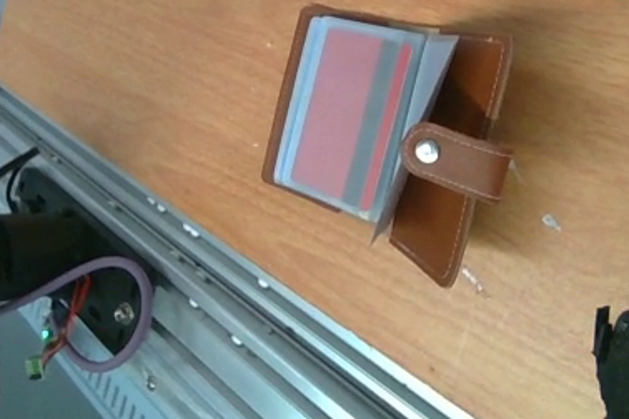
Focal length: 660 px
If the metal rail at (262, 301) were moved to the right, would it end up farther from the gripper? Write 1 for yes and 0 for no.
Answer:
0
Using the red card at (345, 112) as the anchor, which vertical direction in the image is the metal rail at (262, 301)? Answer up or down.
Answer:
down
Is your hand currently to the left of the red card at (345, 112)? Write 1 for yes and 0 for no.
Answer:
1
